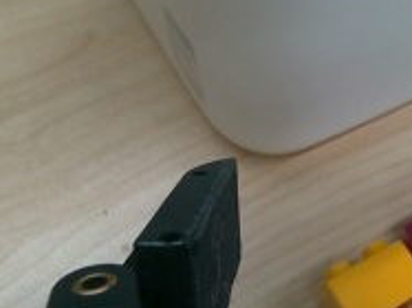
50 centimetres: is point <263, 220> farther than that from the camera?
No
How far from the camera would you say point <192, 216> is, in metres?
Point <192, 216> sits about 0.081 metres away.
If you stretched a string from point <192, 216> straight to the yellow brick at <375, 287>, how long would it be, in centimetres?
About 9.8 centimetres apart.
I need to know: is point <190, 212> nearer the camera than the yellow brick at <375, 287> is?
Yes
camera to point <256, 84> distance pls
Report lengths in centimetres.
I'd say 16.1 centimetres.
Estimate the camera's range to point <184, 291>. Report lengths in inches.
Estimated at 2.9 inches.
